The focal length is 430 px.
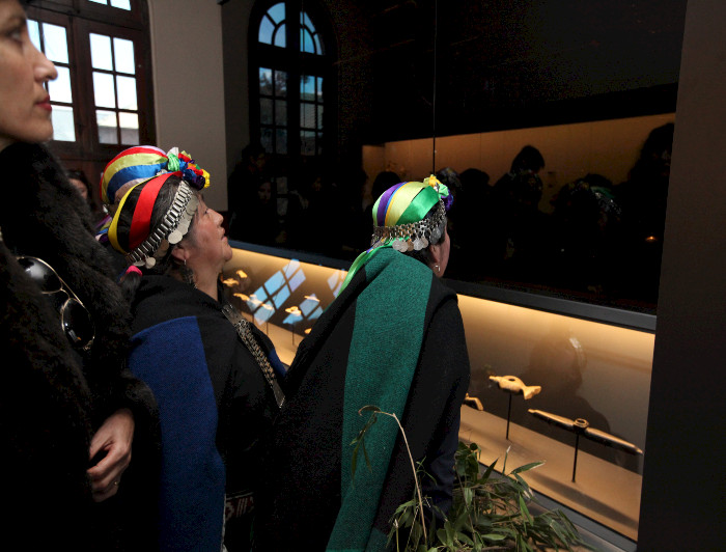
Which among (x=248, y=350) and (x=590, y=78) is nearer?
(x=248, y=350)

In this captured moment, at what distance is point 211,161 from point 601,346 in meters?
3.92

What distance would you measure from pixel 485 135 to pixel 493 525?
190cm

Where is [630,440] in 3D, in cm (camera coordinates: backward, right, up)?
(-171, 107, -66)

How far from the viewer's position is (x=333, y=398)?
3.34 feet

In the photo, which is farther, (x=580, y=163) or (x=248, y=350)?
(x=580, y=163)

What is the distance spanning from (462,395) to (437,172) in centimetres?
180

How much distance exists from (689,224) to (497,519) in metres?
0.68

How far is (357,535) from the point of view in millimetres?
949

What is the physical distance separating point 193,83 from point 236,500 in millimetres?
4022

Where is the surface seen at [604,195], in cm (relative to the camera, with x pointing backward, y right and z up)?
(-184, 104, 35)

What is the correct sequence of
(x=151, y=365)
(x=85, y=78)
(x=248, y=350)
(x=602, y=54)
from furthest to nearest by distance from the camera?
(x=85, y=78) > (x=602, y=54) > (x=248, y=350) > (x=151, y=365)

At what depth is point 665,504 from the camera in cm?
85

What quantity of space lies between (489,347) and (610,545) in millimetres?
977

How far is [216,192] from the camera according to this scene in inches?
177

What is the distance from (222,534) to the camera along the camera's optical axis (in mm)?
1104

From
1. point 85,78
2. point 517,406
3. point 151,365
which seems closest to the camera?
point 151,365

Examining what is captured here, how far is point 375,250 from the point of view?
3.87 ft

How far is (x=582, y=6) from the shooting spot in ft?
6.01

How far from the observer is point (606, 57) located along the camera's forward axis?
5.82 feet

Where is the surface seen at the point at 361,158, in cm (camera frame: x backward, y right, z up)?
(-311, -1, 86)

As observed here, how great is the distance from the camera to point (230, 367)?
1.14 m

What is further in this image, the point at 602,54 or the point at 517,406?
the point at 517,406
